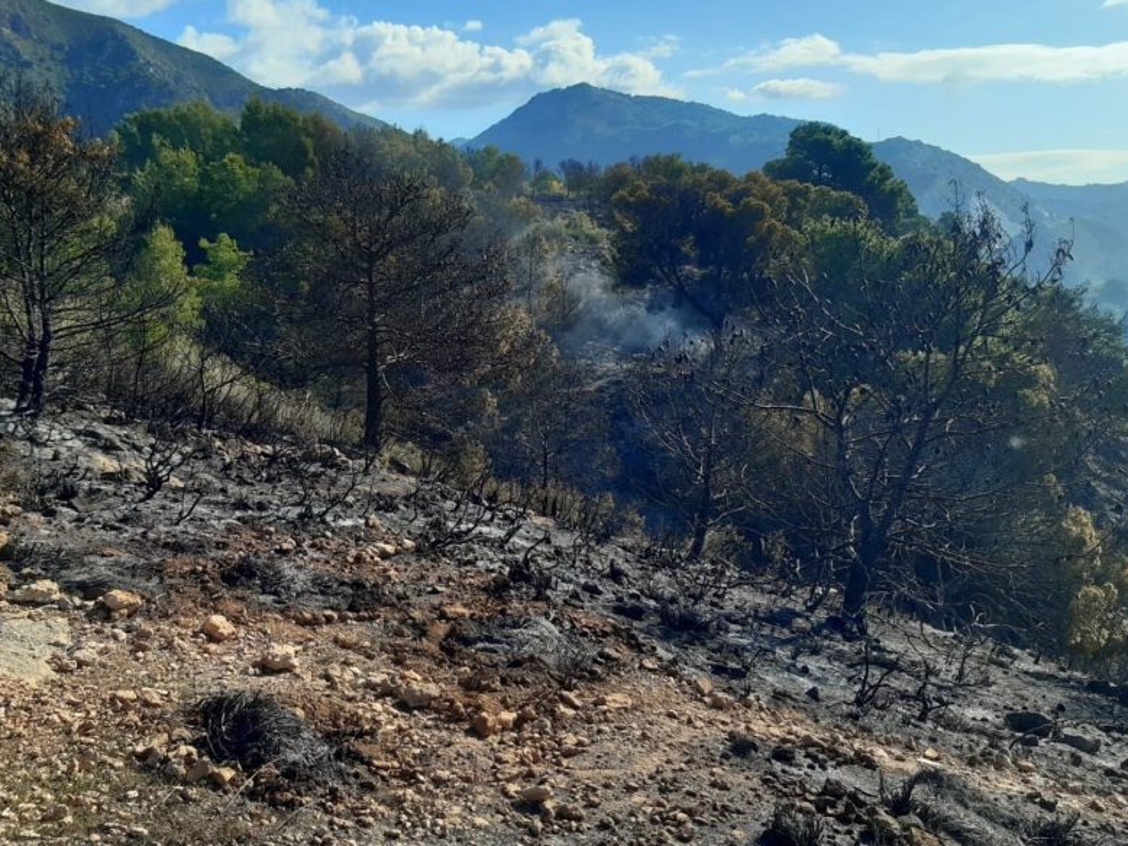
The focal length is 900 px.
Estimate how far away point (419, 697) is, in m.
5.38
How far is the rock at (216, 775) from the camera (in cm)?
424.6
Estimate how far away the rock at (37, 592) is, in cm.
609.0
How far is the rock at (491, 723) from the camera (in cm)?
518.4
